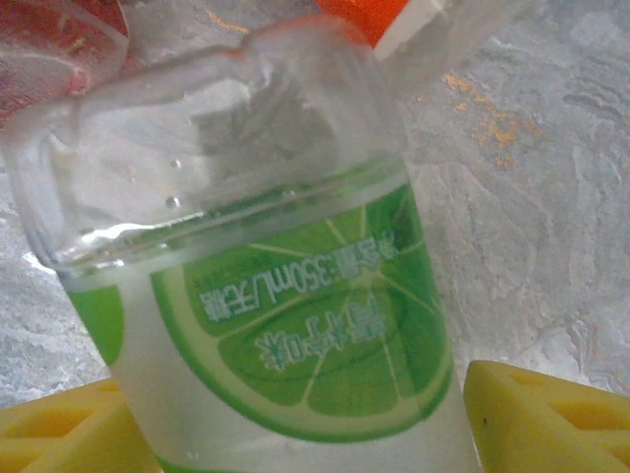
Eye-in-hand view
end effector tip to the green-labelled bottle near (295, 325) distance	0.045 meters
